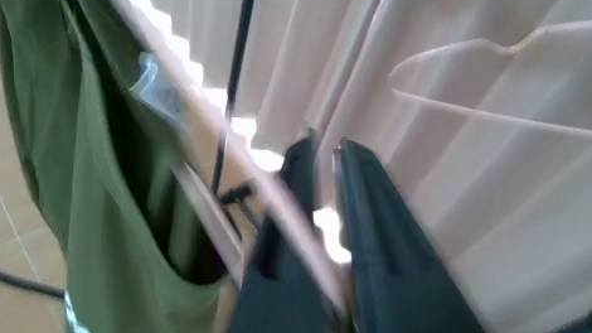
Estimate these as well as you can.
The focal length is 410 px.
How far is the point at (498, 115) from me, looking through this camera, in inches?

26.3 inches.

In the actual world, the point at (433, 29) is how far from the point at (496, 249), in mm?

436 millimetres.

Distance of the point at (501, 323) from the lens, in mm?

877 millimetres.

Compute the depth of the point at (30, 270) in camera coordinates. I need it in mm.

1059 millimetres.

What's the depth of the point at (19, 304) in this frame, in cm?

101.0 centimetres.

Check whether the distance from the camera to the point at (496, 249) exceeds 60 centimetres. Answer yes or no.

Yes.

